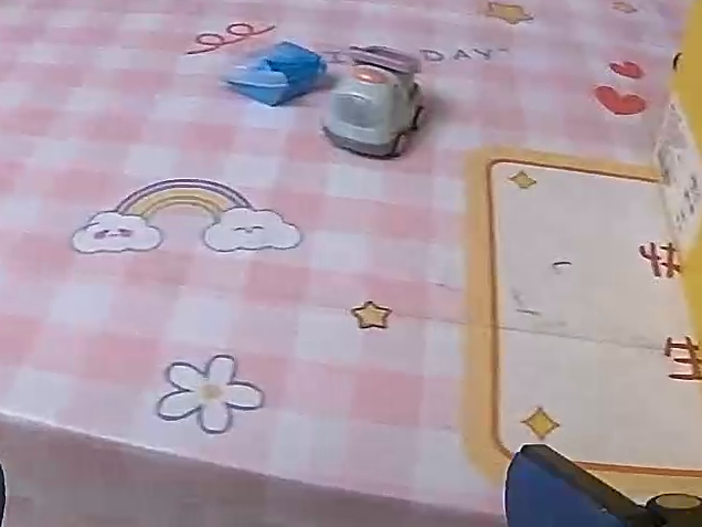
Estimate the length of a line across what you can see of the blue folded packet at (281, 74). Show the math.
Actual span ≈ 5.2 cm
Opposite edges: (241, 95), (320, 54)
Span in pixels = √((320 - 241)² + (95 - 54)²) = 89 px
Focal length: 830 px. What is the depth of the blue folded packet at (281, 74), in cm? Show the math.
Distance = focal length · actual span / span in pixels = 830 · 5.2 / 89 = 48.5 cm
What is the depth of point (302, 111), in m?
0.470
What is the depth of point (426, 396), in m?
0.319
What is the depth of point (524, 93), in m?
0.488
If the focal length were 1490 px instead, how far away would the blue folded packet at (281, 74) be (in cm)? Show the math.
Distance = focal length · actual span / span in pixels = 1490 · 5.2 / 89 = 87.1 cm
